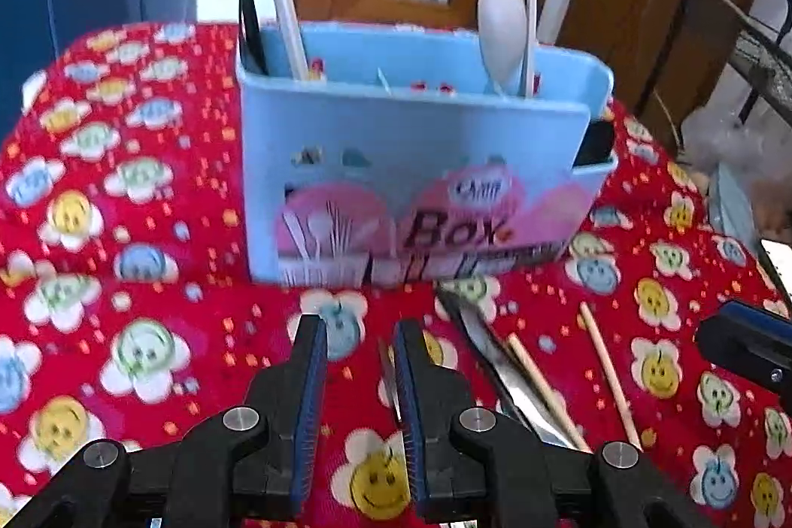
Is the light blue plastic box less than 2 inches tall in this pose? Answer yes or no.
no
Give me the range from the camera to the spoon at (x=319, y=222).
7.7 inches
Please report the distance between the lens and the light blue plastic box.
7.2 inches
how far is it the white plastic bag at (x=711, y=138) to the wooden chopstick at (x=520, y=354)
19.4 inches
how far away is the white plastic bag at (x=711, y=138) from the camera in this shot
18.8 inches
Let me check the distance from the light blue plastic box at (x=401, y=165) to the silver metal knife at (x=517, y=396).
4.4 inches
